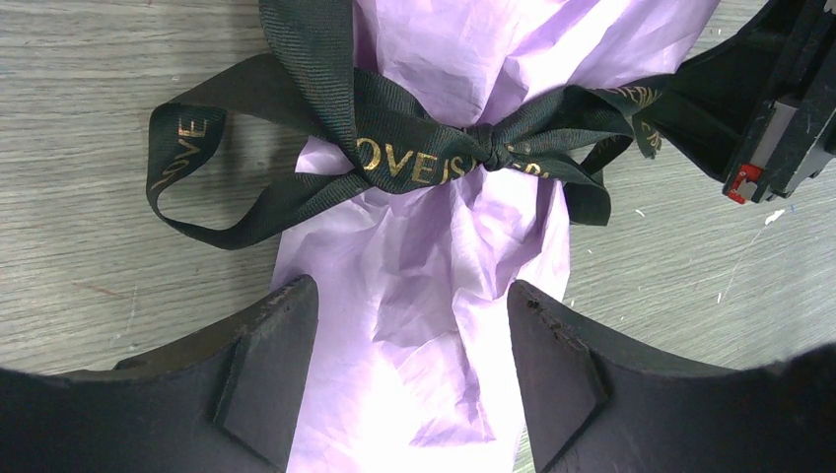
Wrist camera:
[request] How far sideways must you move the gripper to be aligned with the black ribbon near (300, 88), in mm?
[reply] Left 29 millimeters
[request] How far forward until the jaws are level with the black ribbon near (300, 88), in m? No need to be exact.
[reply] 0.02 meters
